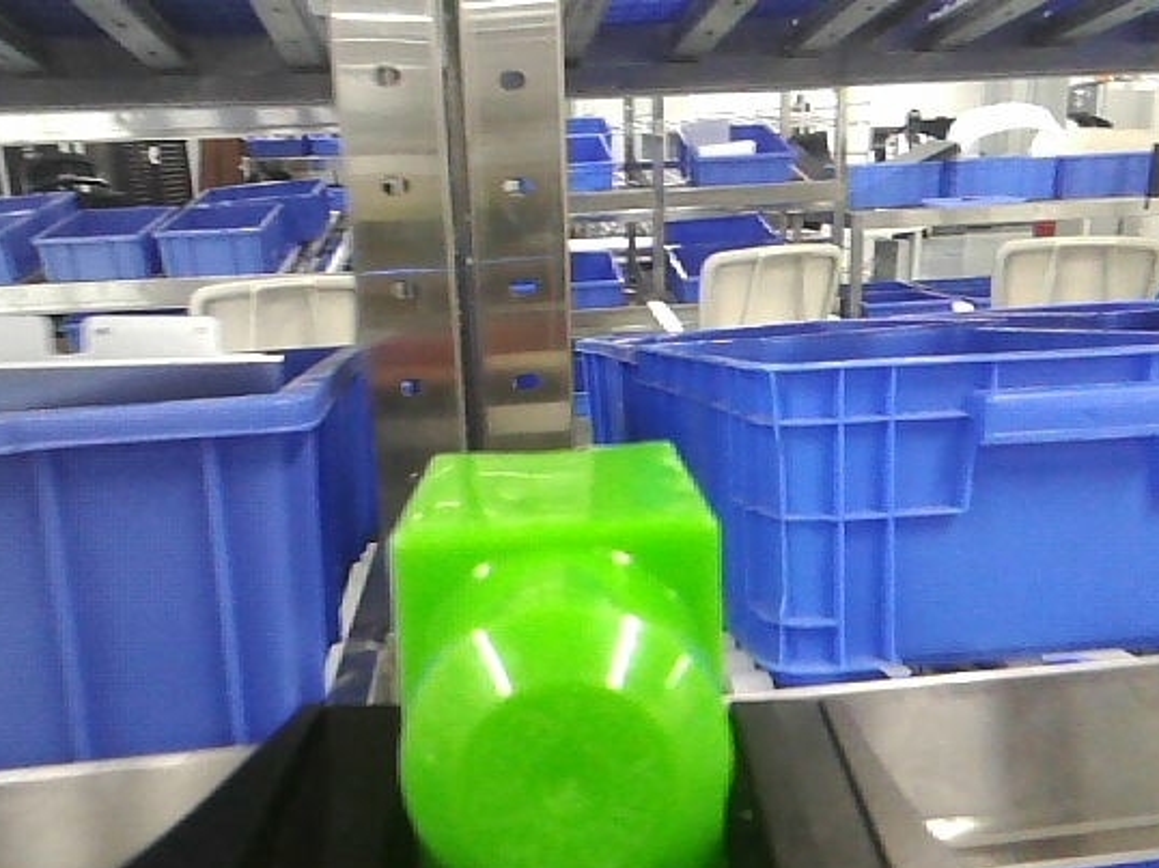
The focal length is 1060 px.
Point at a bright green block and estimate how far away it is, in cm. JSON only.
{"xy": [561, 714], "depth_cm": 8.5}
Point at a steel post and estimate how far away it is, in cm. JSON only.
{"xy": [451, 240], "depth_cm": 50.4}
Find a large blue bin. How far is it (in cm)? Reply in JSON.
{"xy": [944, 485], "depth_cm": 52.7}
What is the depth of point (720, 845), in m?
0.094
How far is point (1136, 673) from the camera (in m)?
0.490
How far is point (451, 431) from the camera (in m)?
0.527
